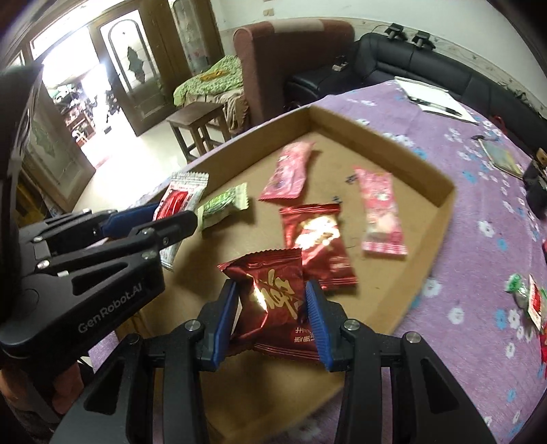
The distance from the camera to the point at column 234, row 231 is 18.7 centimetres.
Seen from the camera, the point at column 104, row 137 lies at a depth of 271.6 centimetres.
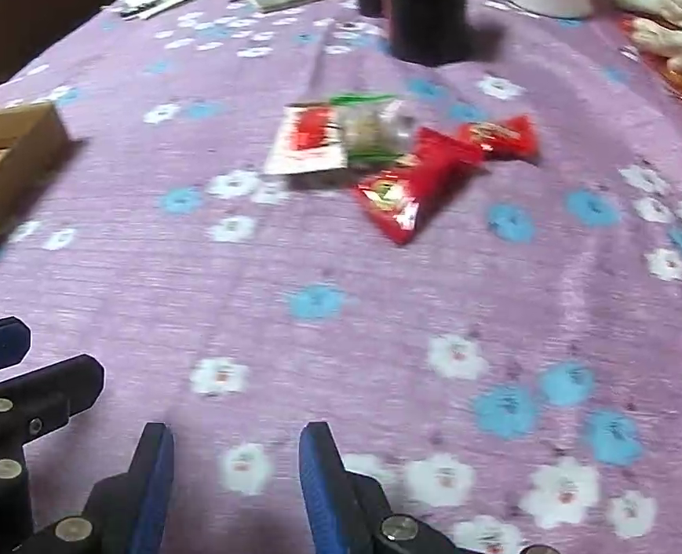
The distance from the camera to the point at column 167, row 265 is 21.5 centimetres.
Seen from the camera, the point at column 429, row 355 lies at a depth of 17.2 centimetres.
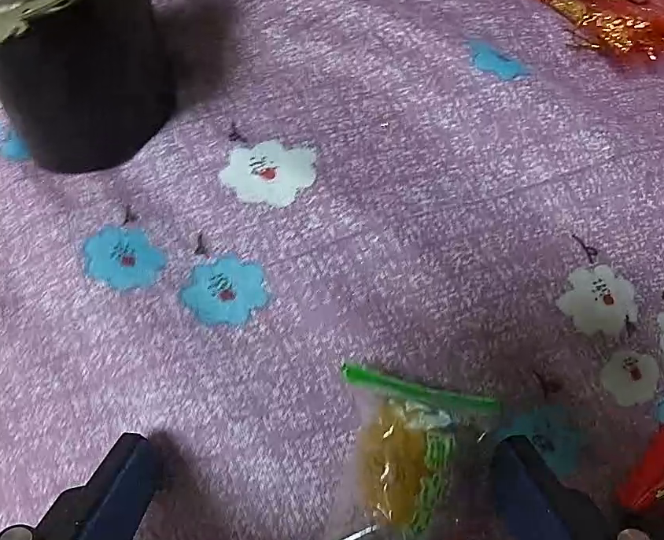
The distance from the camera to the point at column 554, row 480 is 8.7 centimetres.
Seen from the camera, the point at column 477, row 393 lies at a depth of 12.0 centimetres.
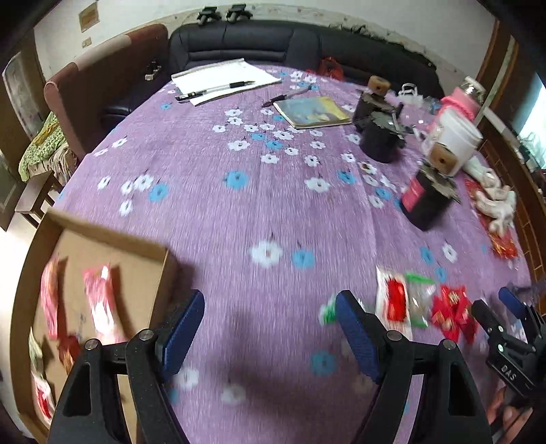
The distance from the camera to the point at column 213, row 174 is 21.9 centimetres.
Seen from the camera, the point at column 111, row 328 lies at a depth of 12.0 centimetres.
